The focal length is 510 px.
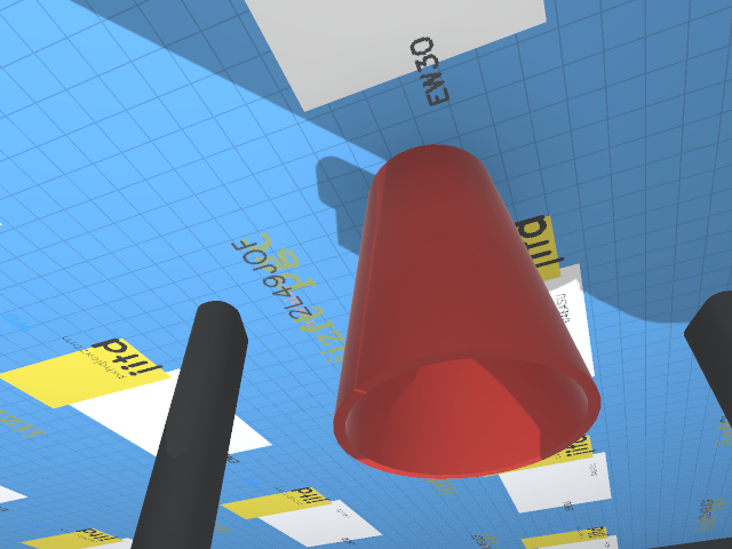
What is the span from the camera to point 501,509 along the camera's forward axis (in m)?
0.431

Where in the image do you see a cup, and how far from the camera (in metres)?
(447, 307), 0.114 metres

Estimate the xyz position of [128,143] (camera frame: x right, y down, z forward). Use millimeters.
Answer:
(-78, -43, 174)

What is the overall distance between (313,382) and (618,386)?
0.569 ft

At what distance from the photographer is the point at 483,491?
40.1 centimetres

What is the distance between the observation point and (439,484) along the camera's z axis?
15.30 inches

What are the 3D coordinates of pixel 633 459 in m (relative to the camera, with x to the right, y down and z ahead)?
(0.193, 0.133, 0.363)

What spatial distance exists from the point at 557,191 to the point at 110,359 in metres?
0.225

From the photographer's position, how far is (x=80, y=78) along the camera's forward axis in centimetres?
15.8

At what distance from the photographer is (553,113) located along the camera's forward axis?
0.544ft

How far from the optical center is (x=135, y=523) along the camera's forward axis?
435 mm

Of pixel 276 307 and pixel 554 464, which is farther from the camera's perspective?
pixel 554 464

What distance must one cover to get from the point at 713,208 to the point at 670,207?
17mm

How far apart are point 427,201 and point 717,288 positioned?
0.167m

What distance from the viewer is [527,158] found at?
17.8 centimetres

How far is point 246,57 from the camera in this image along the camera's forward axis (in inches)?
6.02

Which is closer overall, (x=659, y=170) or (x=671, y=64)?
(x=671, y=64)

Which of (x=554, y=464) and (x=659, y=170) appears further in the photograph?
(x=554, y=464)
